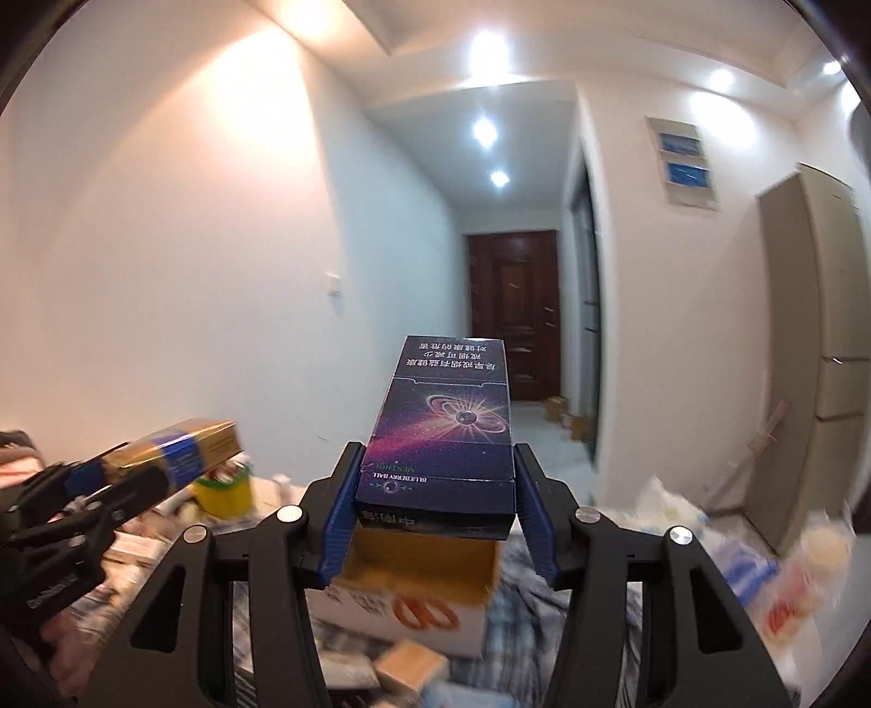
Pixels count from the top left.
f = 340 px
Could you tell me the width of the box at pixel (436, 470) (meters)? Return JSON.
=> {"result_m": 0.048}
